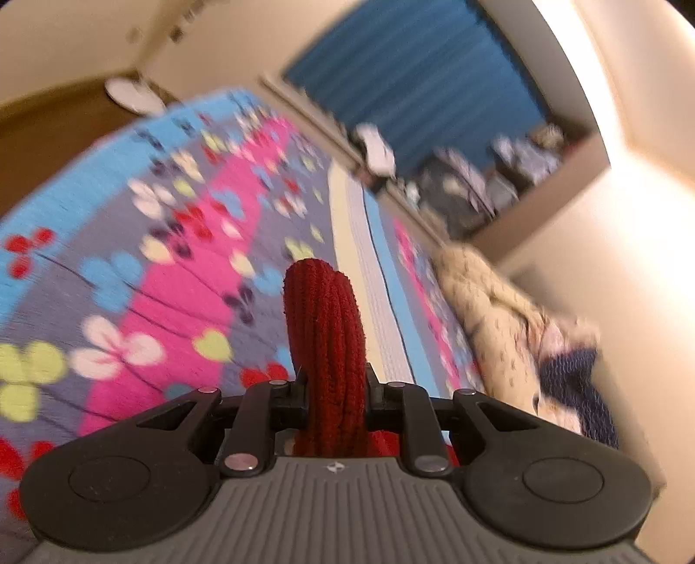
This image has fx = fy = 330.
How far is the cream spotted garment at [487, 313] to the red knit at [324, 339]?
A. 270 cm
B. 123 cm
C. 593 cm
B. 123 cm

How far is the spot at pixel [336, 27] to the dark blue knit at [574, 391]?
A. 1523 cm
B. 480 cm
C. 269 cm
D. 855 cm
C. 269 cm

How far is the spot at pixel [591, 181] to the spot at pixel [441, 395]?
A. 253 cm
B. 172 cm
A. 253 cm

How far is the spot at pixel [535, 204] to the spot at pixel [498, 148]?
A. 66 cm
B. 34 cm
A. 66 cm

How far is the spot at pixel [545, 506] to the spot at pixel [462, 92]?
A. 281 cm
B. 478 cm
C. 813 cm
A. 281 cm

